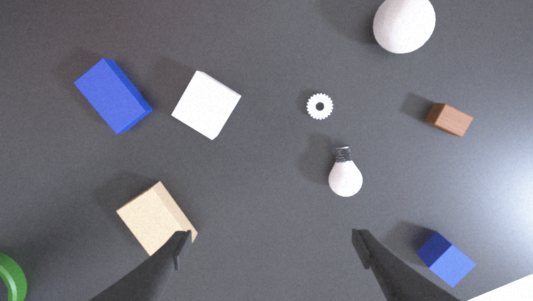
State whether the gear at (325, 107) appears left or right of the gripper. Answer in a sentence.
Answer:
Relative to my fingers, the gear at (325, 107) is on my right.
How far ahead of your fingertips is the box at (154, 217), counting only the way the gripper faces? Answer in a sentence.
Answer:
The remaining forward travel before the fingers are even with the box at (154, 217) is 22.9 centimeters.
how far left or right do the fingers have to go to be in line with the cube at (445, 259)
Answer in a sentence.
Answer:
The sideways correction needed to align the end effector with the cube at (445, 259) is 19.1 centimeters right.
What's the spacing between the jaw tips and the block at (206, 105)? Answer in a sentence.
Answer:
Measured at the fingertips, my distance to the block at (206, 105) is 24.1 centimeters.
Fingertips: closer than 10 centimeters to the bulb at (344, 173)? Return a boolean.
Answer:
False
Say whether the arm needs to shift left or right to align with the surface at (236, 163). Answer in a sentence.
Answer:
Horizontally, the surface at (236, 163) is offset from the gripper to the left.
